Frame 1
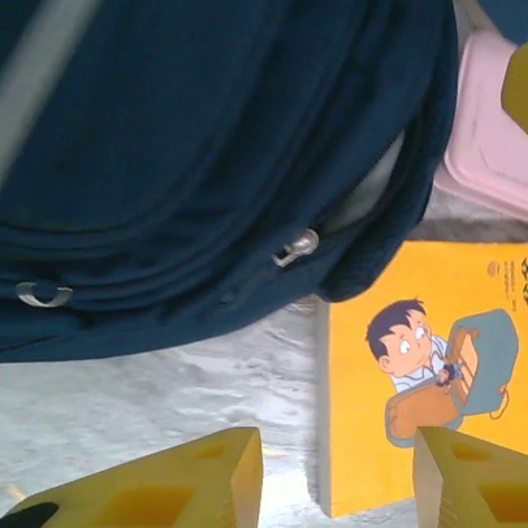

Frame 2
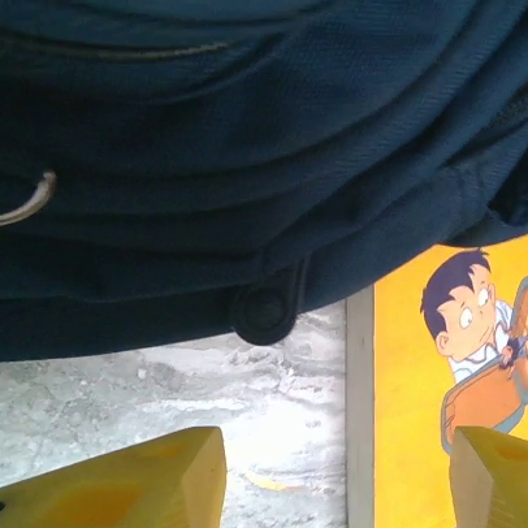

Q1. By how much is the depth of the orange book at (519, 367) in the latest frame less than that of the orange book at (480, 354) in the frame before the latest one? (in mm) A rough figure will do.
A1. 86 millimeters

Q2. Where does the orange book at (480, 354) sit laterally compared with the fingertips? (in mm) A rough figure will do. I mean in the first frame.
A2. right: 90 millimeters

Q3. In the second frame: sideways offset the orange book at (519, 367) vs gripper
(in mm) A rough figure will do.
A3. right: 80 millimeters

